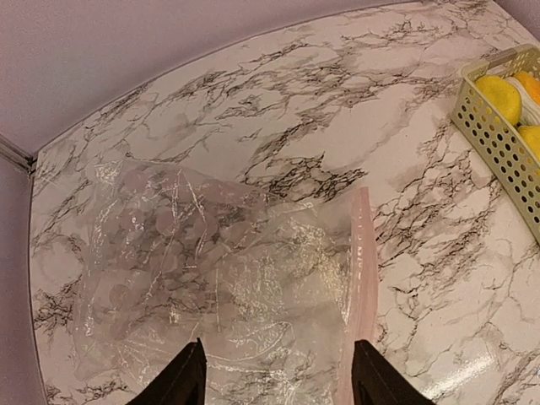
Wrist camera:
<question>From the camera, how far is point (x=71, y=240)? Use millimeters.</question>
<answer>360</answer>
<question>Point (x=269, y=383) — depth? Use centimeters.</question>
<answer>25.6</answer>
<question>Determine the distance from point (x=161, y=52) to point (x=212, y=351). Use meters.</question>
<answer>0.483</answer>
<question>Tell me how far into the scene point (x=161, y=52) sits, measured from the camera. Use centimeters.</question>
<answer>43.5</answer>
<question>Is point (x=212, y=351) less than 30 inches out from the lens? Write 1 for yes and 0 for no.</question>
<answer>1</answer>
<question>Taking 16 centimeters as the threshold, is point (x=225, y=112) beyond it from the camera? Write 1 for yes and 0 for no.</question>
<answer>1</answer>
